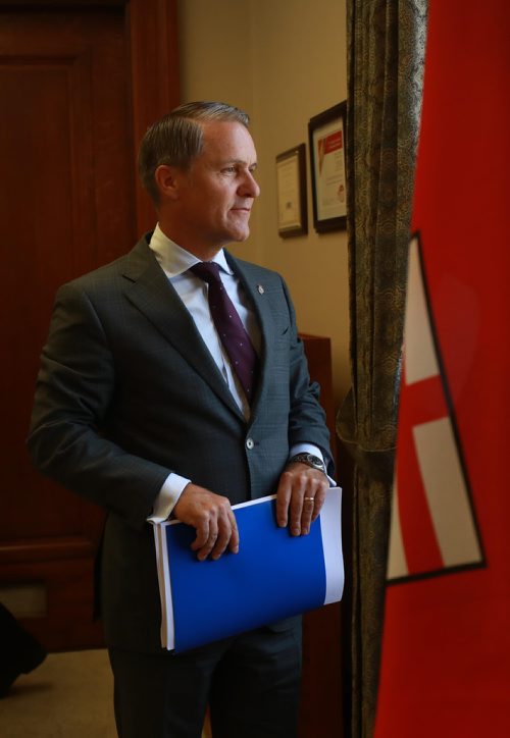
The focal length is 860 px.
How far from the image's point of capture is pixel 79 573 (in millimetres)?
3180

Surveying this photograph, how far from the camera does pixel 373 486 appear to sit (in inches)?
73.4

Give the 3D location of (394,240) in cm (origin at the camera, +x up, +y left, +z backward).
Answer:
(27, -29, -177)

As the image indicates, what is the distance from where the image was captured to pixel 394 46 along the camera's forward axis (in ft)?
5.61

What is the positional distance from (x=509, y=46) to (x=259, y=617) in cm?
109

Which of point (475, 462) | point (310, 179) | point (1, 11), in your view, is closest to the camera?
point (475, 462)

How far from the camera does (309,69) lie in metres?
2.54

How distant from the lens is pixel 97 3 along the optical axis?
303 cm

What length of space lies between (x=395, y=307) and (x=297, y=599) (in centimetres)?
63

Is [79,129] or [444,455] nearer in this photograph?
[444,455]

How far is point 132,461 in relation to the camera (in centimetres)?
147

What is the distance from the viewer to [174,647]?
1417mm

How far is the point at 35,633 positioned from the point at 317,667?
1.39 metres

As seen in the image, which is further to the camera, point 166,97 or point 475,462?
point 166,97

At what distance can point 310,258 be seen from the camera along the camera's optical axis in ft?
8.63

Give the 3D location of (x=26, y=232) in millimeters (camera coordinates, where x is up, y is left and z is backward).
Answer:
(499, 838, -3139)

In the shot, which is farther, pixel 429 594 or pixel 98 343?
pixel 98 343

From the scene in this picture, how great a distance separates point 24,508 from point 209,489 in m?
1.85

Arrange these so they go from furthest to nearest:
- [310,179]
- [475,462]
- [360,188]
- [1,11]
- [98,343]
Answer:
[1,11] → [310,179] → [360,188] → [98,343] → [475,462]

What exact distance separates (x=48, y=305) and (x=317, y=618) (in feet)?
5.20

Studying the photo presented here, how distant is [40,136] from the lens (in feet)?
10.2

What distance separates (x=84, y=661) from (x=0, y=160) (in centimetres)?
184

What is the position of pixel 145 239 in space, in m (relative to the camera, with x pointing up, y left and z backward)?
(0.26, 0.22, -1.69)
